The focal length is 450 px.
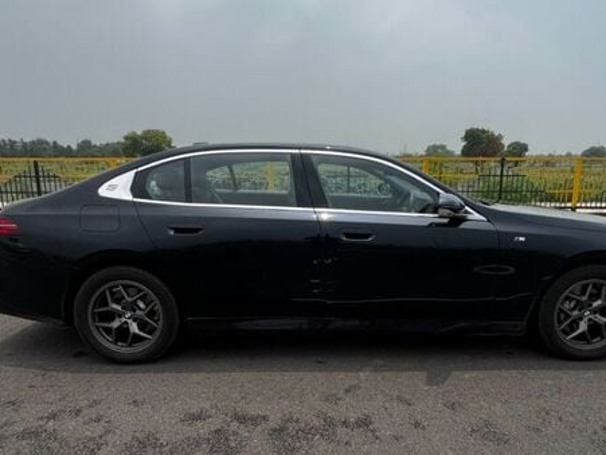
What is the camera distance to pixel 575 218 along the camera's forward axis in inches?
129

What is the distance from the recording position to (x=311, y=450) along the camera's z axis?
2.26 m

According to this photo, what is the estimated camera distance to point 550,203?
7.93m

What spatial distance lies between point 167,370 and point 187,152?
5.02 feet

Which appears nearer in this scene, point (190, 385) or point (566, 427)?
point (566, 427)

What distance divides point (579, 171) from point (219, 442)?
7.85m

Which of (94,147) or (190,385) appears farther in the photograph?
(94,147)

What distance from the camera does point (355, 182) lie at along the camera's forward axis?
3.34 meters

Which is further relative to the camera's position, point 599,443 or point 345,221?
point 345,221

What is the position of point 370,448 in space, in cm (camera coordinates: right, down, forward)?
(34, 111, 226)

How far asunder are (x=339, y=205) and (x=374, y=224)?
28 cm

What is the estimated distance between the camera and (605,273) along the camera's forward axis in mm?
3073

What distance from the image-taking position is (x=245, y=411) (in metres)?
2.63

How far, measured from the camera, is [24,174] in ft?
26.2

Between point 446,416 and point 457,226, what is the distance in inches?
48.6

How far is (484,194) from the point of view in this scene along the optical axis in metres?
7.93

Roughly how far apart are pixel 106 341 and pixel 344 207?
1916mm

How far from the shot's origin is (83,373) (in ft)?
10.3

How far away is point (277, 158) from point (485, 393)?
211cm

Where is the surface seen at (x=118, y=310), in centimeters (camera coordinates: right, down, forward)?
(-128, 58, 324)

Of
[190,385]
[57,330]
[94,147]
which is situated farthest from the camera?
[94,147]

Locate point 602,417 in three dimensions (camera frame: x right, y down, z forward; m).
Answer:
(1.70, 1.08, 2.46)

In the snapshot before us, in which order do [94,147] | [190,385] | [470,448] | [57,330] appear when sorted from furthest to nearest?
[94,147] > [57,330] > [190,385] > [470,448]
